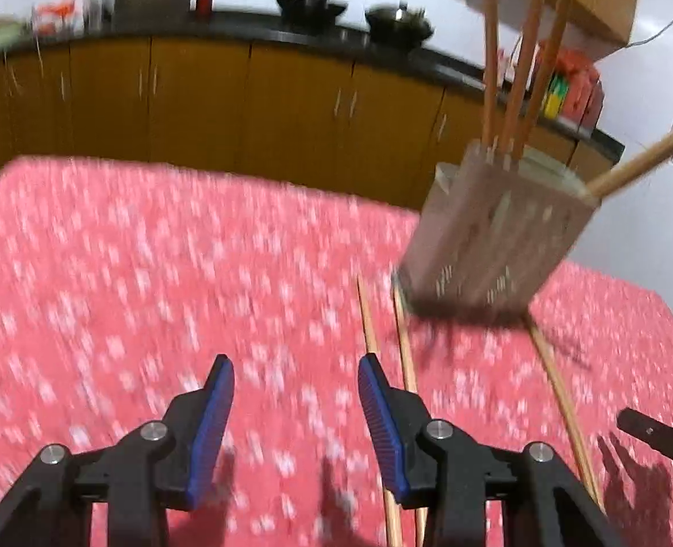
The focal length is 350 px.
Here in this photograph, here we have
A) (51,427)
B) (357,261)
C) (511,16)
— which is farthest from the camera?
(511,16)

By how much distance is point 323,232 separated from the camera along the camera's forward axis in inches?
13.40

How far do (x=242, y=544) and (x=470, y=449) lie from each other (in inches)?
4.95

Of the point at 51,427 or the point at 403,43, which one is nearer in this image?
the point at 51,427

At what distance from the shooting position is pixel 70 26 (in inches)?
42.81

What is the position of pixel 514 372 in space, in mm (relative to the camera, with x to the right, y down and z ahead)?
(151, 81, 261)

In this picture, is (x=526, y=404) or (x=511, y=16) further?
(x=511, y=16)

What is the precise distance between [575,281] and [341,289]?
376 mm

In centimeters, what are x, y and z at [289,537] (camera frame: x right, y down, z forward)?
(-1.9, 12.8, 13.5)

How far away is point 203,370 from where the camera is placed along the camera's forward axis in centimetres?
19.5

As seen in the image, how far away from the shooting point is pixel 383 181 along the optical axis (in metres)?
1.471

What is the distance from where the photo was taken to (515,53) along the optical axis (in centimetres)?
158.7

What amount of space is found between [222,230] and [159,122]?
117.6 cm

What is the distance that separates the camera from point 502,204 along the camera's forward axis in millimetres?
215

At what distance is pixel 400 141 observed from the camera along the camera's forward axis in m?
1.358

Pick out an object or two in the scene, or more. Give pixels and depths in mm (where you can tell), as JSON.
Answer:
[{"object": "dark counter", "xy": [241, 27]}, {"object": "red flowered tablecloth", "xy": [97, 305], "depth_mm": 203}, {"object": "perforated metal utensil holder", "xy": [500, 237], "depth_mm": 236}]

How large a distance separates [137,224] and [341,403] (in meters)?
0.232

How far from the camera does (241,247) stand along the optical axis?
29.2cm
